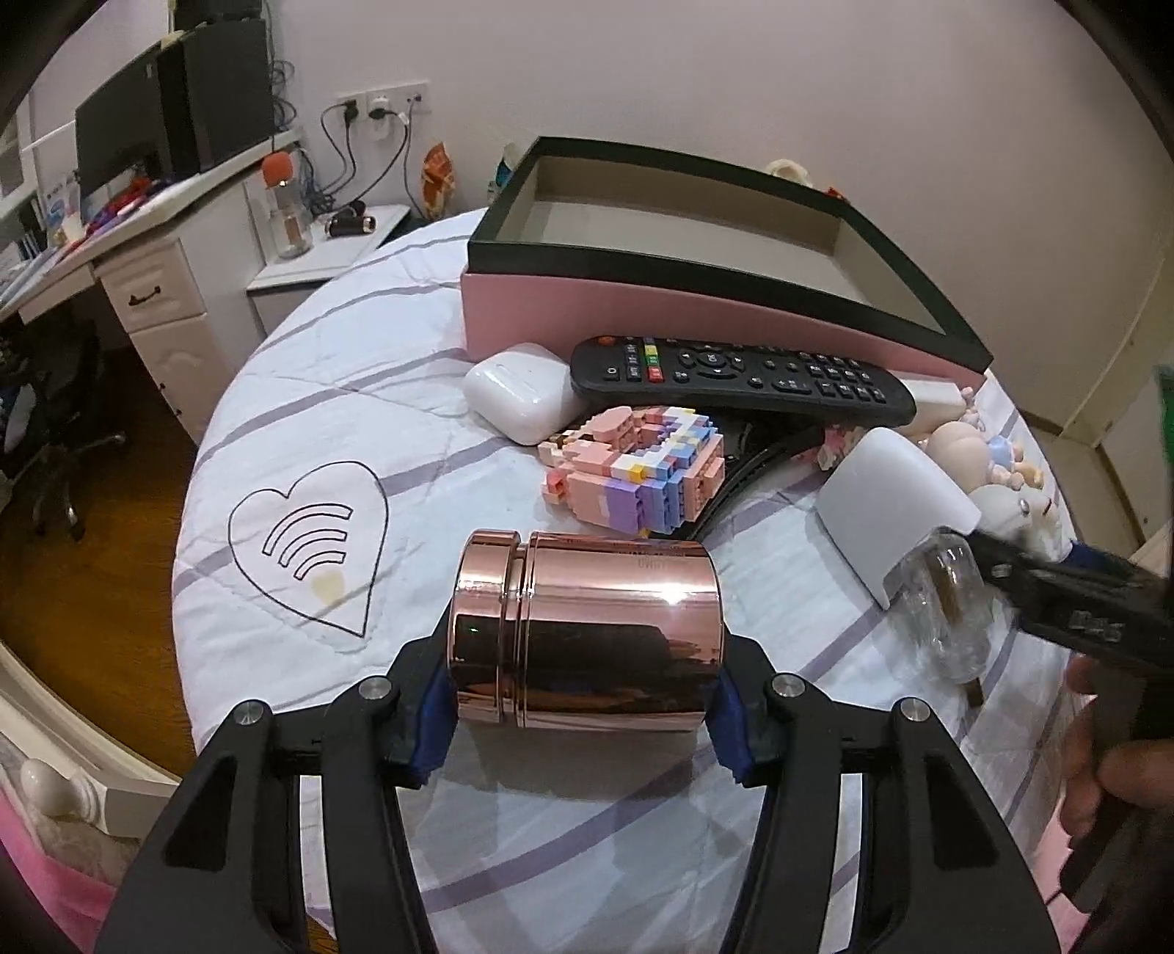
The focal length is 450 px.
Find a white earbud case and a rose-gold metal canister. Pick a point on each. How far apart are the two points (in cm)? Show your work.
White earbud case: at (518, 390), depth ≈ 16.2 cm
Rose-gold metal canister: at (588, 635), depth ≈ 8.4 cm
Gap in the image plane ≈ 6.7 cm
Depth gap = 16.2 − 8.4 = 7.8 cm
Total distance = √(gap in the image plane² + depth gap²) = √(6.7² + 7.8²) = 10.3 cm
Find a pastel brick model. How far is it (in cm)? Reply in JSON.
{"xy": [639, 470], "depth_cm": 12.3}
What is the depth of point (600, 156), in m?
0.300
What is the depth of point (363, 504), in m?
0.145
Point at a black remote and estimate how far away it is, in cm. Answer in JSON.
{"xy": [742, 371], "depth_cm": 16.0}
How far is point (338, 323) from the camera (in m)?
0.205
